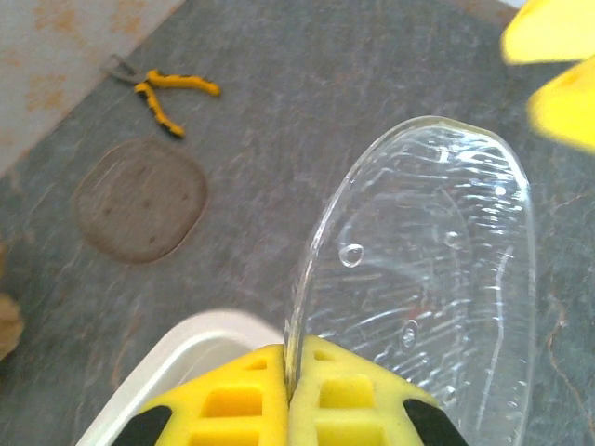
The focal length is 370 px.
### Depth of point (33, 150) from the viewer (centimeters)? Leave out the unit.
45.1

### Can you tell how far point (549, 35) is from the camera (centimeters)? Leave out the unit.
16.9

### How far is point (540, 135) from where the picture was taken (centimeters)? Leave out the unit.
45.9

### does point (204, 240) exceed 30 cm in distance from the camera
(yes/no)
Yes

